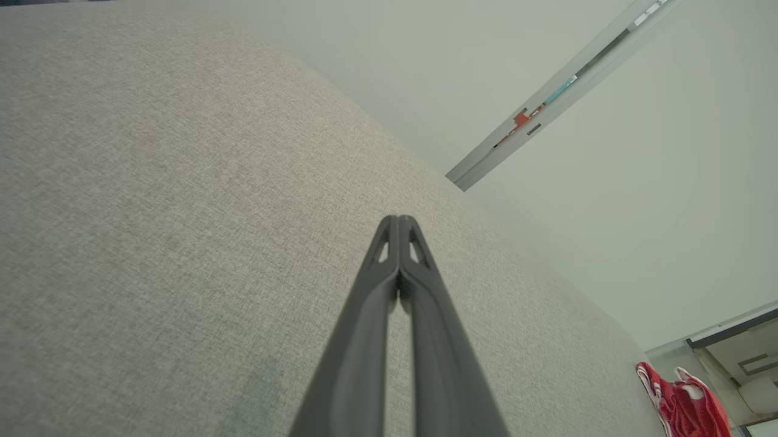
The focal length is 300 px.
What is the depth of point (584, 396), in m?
0.312
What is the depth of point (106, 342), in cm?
12.0
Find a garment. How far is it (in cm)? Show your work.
Position in the image: (693, 416)
Edge pixels: (658, 412), (707, 389)
Size in the image = √((707 − 658)² + (412 − 389)²) = 54 px
Physical size ≈ 7.7 cm
Depth = focal length × physical size / size in the image = 300 × 7.7 / 54 = 42.8 cm
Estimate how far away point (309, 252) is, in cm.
20.5
